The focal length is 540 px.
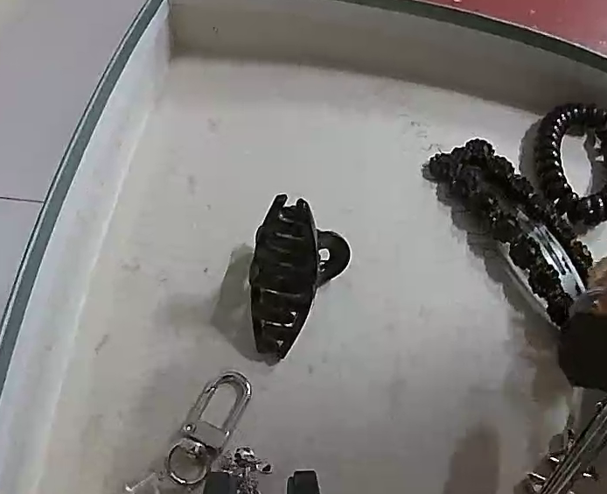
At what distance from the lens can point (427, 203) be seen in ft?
0.57

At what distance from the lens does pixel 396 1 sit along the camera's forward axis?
185 mm

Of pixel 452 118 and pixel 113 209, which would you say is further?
pixel 452 118

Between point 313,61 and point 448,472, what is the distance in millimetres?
155

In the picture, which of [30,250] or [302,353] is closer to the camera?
[30,250]

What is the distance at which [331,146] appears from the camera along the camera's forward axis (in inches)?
7.19

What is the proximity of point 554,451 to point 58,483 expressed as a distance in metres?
0.14

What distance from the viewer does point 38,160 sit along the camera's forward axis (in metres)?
0.89

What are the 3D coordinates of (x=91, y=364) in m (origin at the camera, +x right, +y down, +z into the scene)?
(-0.059, 0.031, 0.138)

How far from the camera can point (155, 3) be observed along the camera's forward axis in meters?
0.18

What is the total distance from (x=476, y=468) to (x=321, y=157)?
0.356 ft

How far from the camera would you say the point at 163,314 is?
0.15 metres

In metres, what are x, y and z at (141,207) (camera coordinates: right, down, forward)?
(-0.051, -0.014, 0.166)

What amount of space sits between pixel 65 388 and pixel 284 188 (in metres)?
0.09

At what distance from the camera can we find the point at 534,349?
0.15 metres

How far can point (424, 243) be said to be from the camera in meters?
0.17

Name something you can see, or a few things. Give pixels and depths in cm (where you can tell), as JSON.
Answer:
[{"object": "keyring clasp", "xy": [215, 409]}, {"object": "shallow grey tray", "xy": [118, 101], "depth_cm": 16.0}, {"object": "black beaded barrette", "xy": [511, 215], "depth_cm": 16.5}, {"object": "spiked silver clip", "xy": [556, 478], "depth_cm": 12.7}, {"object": "black coil hair tie", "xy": [591, 172]}]
